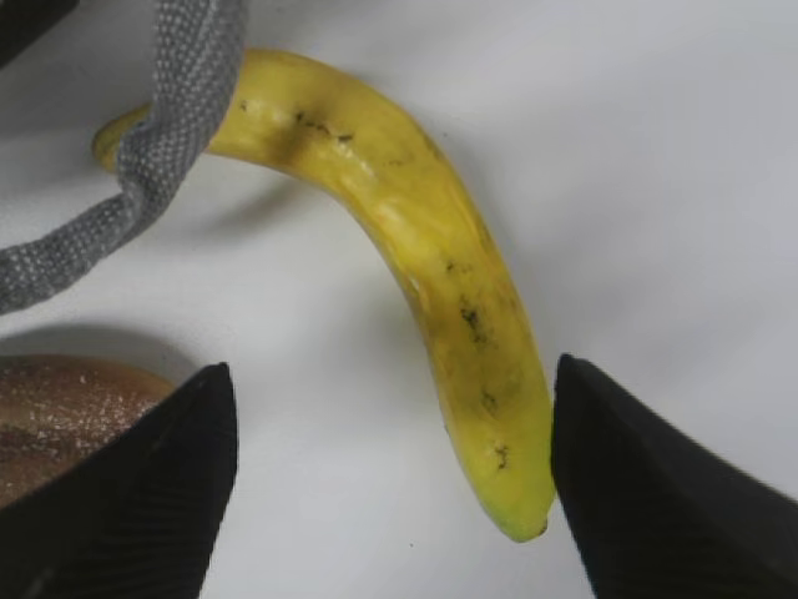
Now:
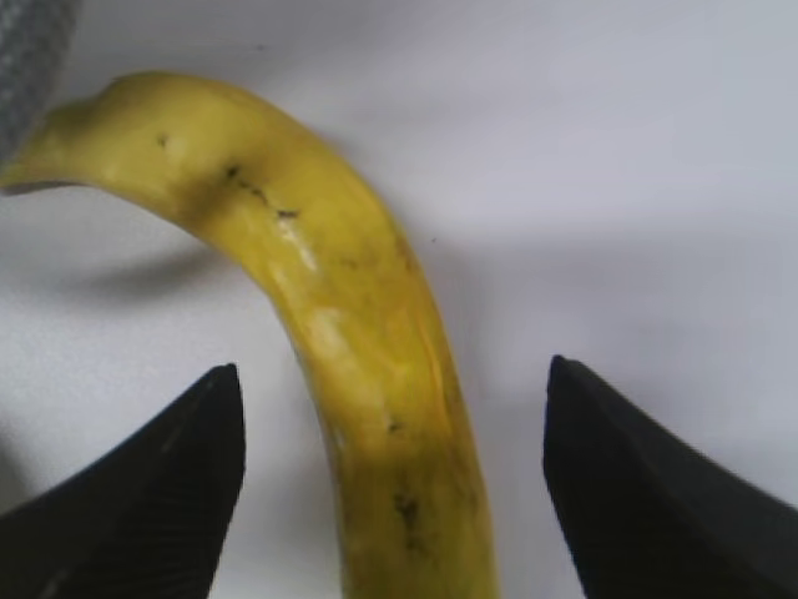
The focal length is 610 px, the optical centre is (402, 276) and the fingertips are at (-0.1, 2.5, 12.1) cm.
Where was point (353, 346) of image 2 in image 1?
[410, 220]
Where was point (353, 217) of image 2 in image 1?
[390, 129]
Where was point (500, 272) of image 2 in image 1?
[500, 144]
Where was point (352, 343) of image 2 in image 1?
[409, 218]
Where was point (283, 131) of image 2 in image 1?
[326, 77]
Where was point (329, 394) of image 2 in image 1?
[401, 255]
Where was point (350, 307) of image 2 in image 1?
[403, 193]
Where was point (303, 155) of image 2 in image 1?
[345, 92]
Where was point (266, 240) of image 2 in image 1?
[334, 160]
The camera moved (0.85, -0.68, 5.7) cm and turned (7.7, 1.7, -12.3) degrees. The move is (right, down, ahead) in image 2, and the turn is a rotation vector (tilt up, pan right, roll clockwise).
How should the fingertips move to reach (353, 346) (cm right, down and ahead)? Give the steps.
Same point in image 1: (410, 220)
Lens distortion: small
Corrected for the turn = (410, 220) rotated by (-7.7, -1.7, 12.3) degrees = (395, 303)
Disparity in y = 303 − 346 = -43 px
Pixels from centre = 303 − 276 = 27 px
Depth = (focal length × move down − pixels from centre × move ahead) / disparity = (610 × (-0.68) − 27 × 5.7) / (-43) = (-414.8 − 153.9) / (-43) = -568.7 / (-43) = 13.2 cm
Right of the camera = (x − centre x) × depth / focal length = (353 − 402) × 13.2 / 610 = -1.1 cm
Down from the camera = (y − centre y) × depth / focal length = (346 − 276) × 13.2 / 610 = 1.5 cm
Offset = (right, down, depth) − fingertips = (-1.1, 1.5, 13.2) − (-0.1, 2.5, 12.1) = (-1.0, -1.0, 1.1) cm
Between the fingers? maybe
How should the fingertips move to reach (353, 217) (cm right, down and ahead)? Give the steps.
Same point in image 1: (390, 129)
Lens distortion: small
Corrected for the turn = (390, 129) rotated by (-7.7, -1.7, 12.3) degrees = (395, 212)
Disparity in x = 395 − 353 = 42 px
Pixels from centre = 395 − 402 = -7 px
Depth = (focal length × move right − pixels from centre × move ahead) / disparity = (610 × 0.85 − (-7) × 5.7) / 42 = (518.5 − (-39.9)) / 42 = 558.4 / 42 = 13.3 cm
Right of the camera = (x − centre x) × depth / focal length = (353 − 402) × 13.3 / 610 = -1.1 cm
Down from the camera = (y − centre y) × depth / focal length = (217 − 276) × 13.3 / 610 = -1.3 cm
Offset = (right, down, depth) − fingertips = (-1.1, -1.3, 13.3) − (-0.1, 2.5, 12.1) = (-1.0, -3.8, 1.2) cm
Between the fingers? no
